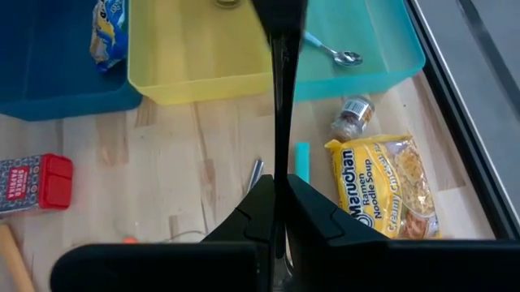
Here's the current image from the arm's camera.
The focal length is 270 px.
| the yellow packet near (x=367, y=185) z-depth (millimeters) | 312 |
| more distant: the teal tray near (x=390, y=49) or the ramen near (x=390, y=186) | teal tray |
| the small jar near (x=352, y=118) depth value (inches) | 13 |
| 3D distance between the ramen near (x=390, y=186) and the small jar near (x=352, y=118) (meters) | 0.10 |
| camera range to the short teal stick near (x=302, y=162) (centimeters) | 35 |
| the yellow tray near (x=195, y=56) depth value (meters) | 0.40 |
